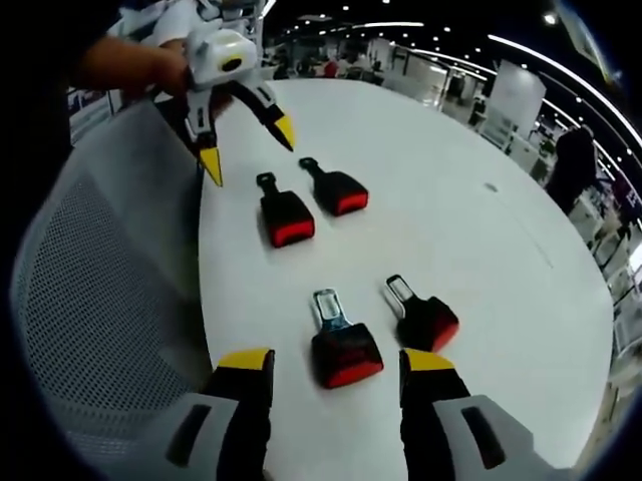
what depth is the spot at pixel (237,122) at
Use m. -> About 0.515 m from the camera.
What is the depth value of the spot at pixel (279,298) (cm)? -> The camera is 20.7 cm from the spot at pixel (279,298).
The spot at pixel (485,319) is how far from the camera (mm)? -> Somewhere near 205 mm.
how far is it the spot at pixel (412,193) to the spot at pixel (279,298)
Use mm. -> Roughly 277 mm.
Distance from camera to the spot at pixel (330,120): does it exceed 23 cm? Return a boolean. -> True
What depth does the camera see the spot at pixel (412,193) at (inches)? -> 13.4 in.
